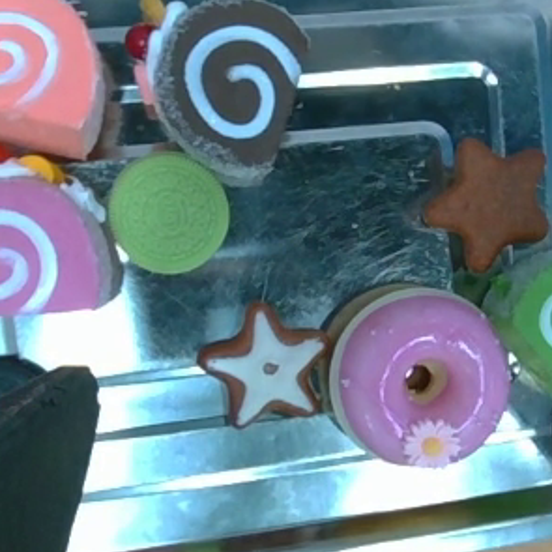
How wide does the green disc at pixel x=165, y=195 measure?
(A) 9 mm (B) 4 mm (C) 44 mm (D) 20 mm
C
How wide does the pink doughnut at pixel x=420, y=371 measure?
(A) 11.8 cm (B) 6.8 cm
B
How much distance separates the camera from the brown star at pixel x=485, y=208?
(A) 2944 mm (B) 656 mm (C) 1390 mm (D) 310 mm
D
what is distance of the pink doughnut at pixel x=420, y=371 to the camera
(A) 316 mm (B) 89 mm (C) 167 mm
A
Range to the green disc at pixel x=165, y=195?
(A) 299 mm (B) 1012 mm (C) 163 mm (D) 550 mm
A
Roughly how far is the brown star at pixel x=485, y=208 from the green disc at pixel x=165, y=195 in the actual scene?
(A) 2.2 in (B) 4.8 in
B
